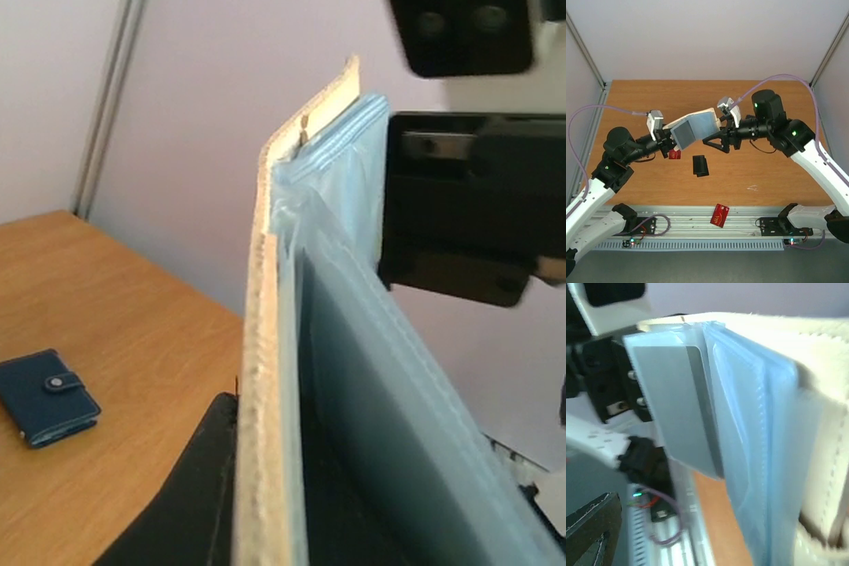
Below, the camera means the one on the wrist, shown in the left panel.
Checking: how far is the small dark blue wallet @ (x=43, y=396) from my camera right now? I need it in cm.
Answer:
about 53.3 cm
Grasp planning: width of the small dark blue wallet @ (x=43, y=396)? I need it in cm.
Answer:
about 7.5 cm
